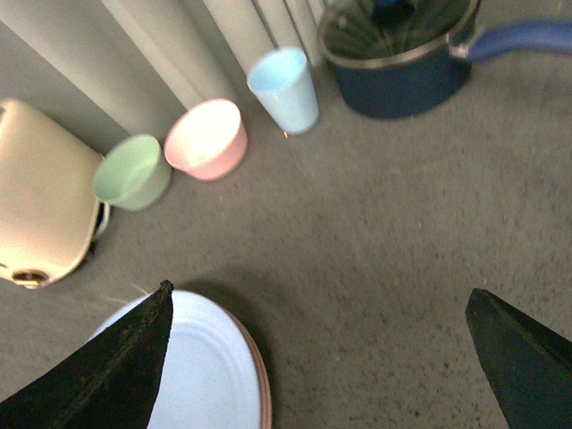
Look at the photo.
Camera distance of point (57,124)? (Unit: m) 0.513 meters.
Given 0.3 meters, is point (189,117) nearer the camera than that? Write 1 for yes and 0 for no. 0
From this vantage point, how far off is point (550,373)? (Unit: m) 0.072 meters.
